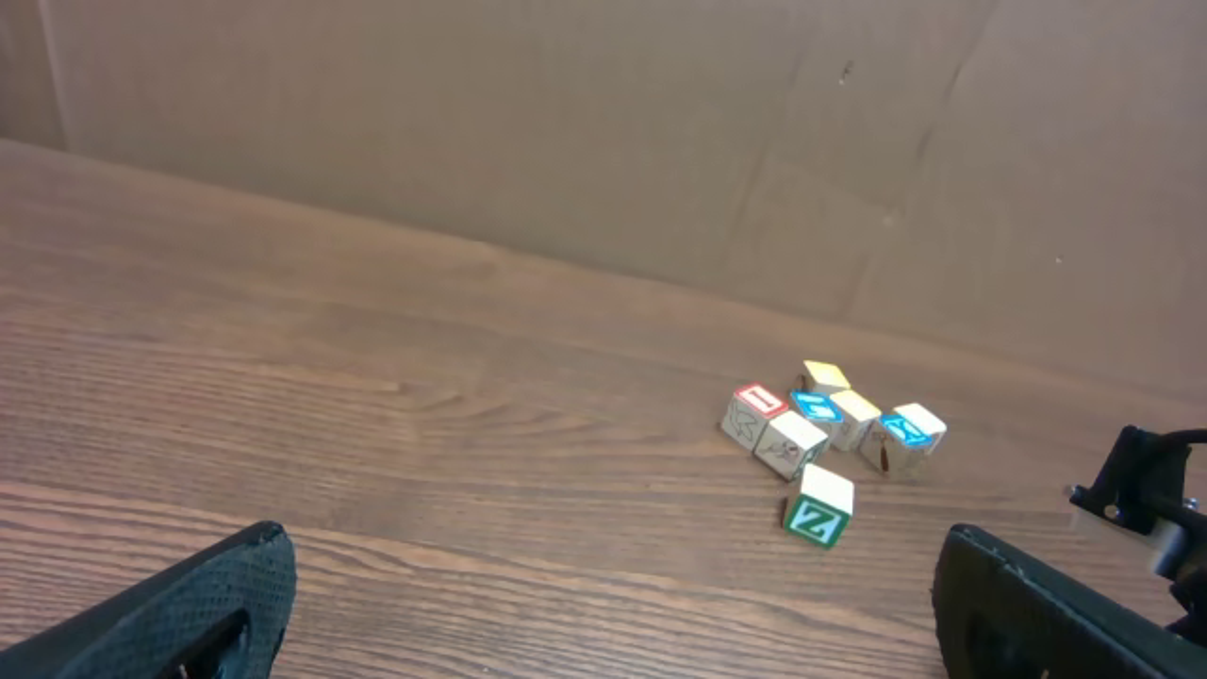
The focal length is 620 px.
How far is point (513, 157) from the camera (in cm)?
57.7
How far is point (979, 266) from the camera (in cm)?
63.3
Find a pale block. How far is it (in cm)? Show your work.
Location: (789, 446)
Edge pixels: (771, 468), (808, 420)
Span in the image = sqrt((808 - 771)^2 + (468 - 420)^2) = 61 px
Physical span: about 4.0 cm
Distance = focal length * physical span / span in the image = 620 * 4.0 / 61 = 40.7 cm
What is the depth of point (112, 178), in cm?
53.2
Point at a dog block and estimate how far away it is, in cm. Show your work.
Location: (819, 512)
Edge pixels: (806, 537), (835, 474)
Span in the image = sqrt((835 - 806)^2 + (537 - 474)^2) = 69 px
Physical span: about 4.1 cm
Distance = focal length * physical span / span in the image = 620 * 4.1 / 69 = 36.8 cm
